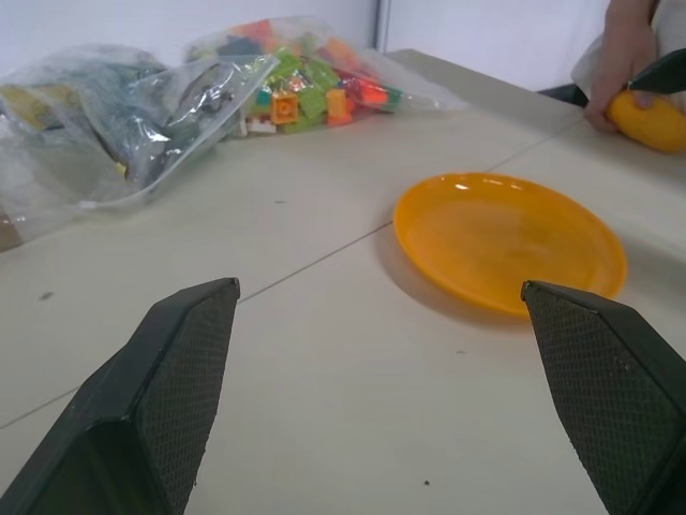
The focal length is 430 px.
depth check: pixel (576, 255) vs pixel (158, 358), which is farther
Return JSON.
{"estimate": "pixel (576, 255)"}
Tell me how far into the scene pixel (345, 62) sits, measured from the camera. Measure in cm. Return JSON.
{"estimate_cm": 61.3}
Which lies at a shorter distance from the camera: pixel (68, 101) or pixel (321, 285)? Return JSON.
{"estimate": "pixel (321, 285)"}
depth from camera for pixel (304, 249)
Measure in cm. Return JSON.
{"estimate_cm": 36.8}
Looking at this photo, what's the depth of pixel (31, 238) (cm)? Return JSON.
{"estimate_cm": 36.4}
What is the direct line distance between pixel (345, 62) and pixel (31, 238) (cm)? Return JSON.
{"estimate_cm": 45.6}
